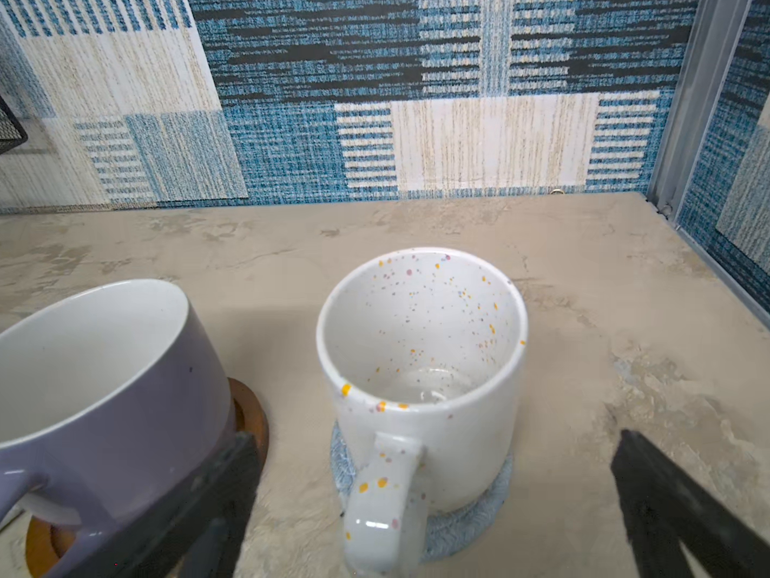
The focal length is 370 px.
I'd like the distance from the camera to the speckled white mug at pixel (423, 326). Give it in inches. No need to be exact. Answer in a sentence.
From the viewpoint of this photo, the speckled white mug at pixel (423, 326) is 9 inches away.

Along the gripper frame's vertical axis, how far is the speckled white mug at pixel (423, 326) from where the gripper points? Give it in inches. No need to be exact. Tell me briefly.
It's 2 inches down in the gripper's frame.

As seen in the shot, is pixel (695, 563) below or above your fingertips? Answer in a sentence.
In the shot, pixel (695, 563) is below the fingertips.

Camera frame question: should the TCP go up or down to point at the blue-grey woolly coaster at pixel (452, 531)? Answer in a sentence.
In the camera picture, the vertical way to aim at the blue-grey woolly coaster at pixel (452, 531) is down.

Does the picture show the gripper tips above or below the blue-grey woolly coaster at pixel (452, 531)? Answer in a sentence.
The gripper tips appear above the blue-grey woolly coaster at pixel (452, 531) in the picture.

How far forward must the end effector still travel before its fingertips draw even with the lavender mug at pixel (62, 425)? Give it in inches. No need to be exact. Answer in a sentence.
Looking down the gripper's axis, the fingertips are behind the lavender mug at pixel (62, 425) by 1 inch.

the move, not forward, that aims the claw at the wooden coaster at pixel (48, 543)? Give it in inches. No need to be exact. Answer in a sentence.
You point straight at the wooden coaster at pixel (48, 543) after moving 7 inches left and 4 inches down.

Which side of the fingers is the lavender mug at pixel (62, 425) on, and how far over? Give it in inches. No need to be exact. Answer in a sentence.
The lateral shift required before the jaws line up with the lavender mug at pixel (62, 425) is 5 inches left.

